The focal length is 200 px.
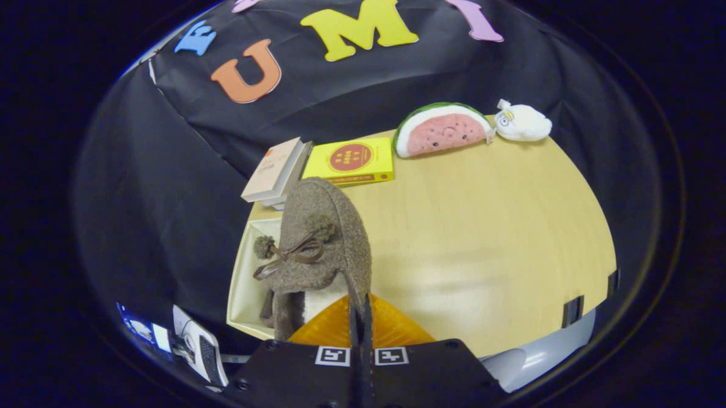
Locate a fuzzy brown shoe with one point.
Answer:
(322, 241)

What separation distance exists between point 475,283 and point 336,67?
34.15 inches

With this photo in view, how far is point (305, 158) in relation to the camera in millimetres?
659

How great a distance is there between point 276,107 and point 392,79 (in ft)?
1.645

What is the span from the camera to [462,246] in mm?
357

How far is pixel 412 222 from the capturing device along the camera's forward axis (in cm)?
43.7

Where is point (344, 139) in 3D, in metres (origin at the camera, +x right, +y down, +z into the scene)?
(-0.086, -0.338, 0.849)

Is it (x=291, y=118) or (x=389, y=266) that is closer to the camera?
(x=389, y=266)

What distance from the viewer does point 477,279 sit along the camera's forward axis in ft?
0.986

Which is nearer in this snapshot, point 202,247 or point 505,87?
point 505,87

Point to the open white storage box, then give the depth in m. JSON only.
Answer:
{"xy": [242, 285], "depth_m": 0.314}

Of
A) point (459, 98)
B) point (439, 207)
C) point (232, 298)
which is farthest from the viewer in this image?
point (459, 98)

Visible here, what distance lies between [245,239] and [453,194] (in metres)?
0.498

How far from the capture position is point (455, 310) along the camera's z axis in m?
0.278

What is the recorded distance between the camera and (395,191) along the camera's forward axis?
517mm

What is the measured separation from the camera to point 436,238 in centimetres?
39.2

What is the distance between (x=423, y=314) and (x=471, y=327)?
0.333 feet

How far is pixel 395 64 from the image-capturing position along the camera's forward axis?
21.34 inches

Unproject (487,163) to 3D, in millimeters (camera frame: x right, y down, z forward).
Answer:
(354, -135, 471)
